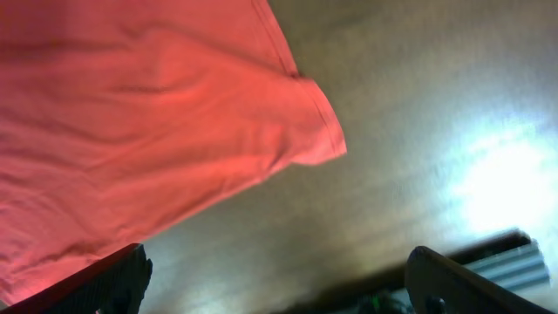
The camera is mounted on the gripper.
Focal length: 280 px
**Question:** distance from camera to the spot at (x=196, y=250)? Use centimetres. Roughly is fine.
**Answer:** 42 centimetres.

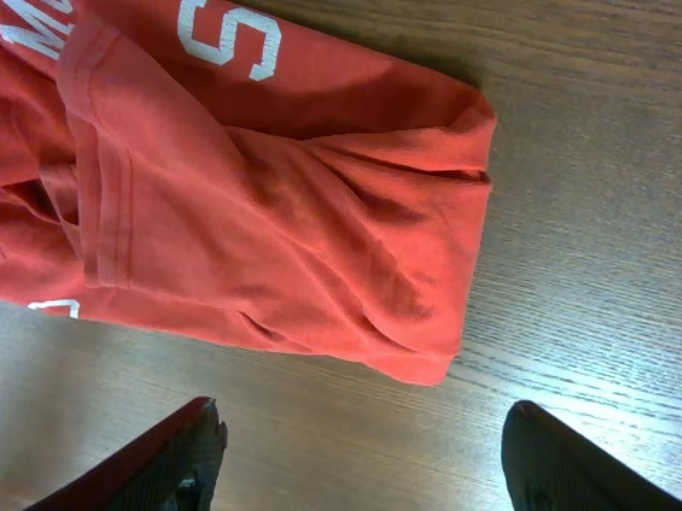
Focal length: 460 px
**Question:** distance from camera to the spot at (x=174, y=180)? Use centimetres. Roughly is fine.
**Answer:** 22 centimetres.

